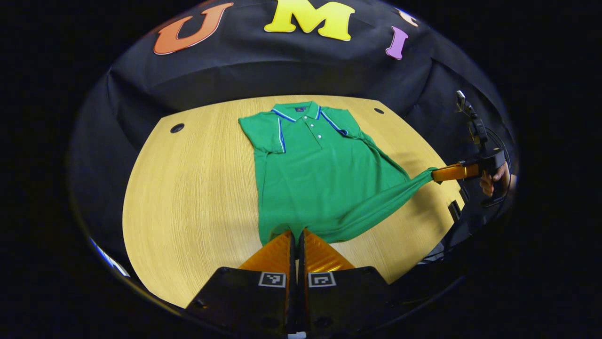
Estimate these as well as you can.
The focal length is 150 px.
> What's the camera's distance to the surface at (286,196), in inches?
10.3 inches
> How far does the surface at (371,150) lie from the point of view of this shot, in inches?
14.4 inches
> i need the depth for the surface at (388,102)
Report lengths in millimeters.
699 millimeters
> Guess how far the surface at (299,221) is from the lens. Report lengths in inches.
9.2 inches
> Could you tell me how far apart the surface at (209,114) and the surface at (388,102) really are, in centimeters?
92.7 centimeters
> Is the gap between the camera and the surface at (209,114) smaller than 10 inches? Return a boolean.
false
